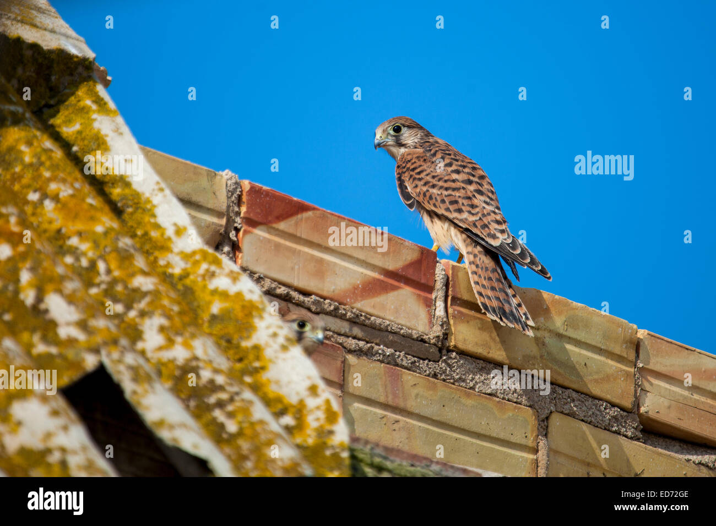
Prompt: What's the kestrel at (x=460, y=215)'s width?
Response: 0.09 m

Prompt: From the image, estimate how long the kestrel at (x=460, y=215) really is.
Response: 0.30 m

